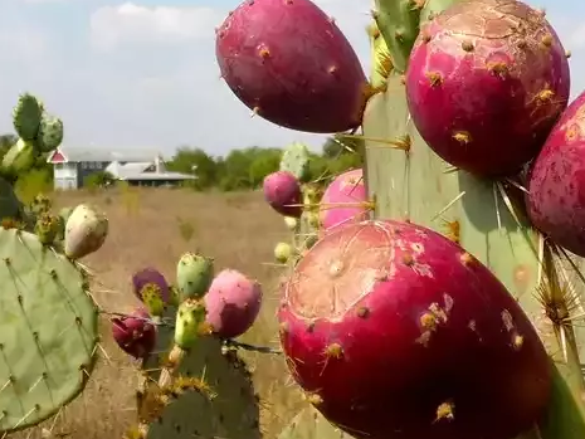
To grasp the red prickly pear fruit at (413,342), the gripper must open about 0.049 meters.
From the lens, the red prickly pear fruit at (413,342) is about 0.263 meters away.
